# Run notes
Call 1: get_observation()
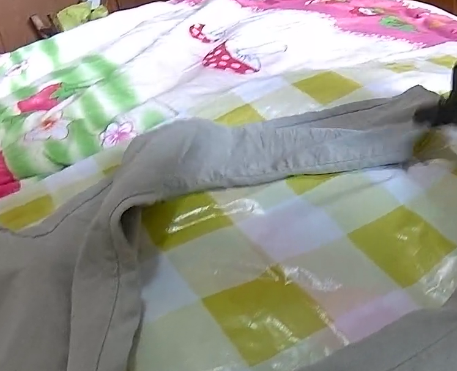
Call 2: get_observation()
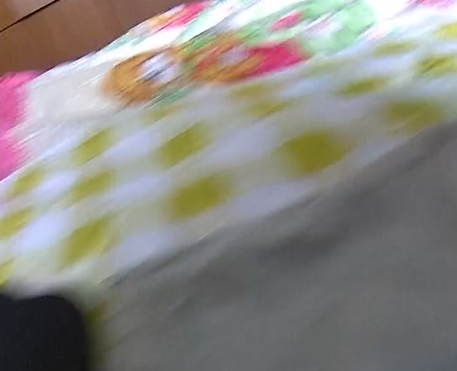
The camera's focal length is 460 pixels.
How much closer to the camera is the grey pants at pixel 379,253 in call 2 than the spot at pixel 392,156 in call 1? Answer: 78 mm.
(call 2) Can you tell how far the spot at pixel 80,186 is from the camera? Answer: About 512 mm.
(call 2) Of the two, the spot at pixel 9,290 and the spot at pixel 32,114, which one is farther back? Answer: The spot at pixel 32,114.
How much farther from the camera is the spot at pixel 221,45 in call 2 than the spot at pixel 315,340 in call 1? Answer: 564 mm.
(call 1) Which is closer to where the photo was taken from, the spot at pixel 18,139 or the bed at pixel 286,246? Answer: The bed at pixel 286,246.
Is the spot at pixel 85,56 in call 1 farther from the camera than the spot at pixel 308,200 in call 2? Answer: Yes.
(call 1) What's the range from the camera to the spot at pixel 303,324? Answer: About 238 mm.
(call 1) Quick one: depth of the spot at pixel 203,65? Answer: About 625 mm.
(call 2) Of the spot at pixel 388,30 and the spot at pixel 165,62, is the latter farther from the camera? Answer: Yes.
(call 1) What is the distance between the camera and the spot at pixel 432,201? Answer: About 315 mm.
